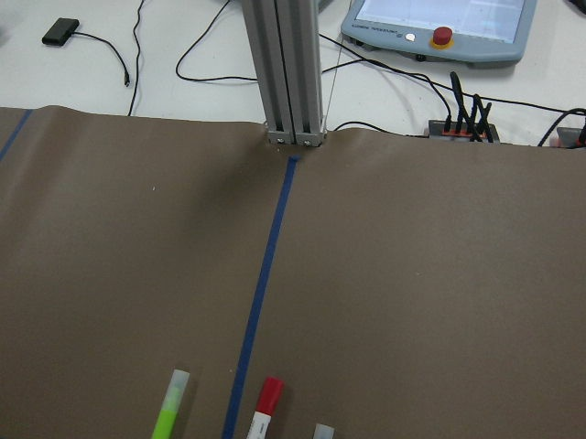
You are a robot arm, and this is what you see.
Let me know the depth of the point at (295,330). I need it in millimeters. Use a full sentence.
The camera sees the point at (295,330) at a depth of 412mm.

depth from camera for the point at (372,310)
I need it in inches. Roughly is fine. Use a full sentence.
In this image, the depth of the point at (372,310) is roughly 16in.

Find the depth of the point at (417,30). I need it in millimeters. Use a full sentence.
The z-distance from the camera to the point at (417,30) is 699mm.

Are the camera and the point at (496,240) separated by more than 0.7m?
no

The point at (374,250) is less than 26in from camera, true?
yes

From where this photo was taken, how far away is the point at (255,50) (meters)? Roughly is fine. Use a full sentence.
In this image, the depth of the point at (255,50) is roughly 0.41m.

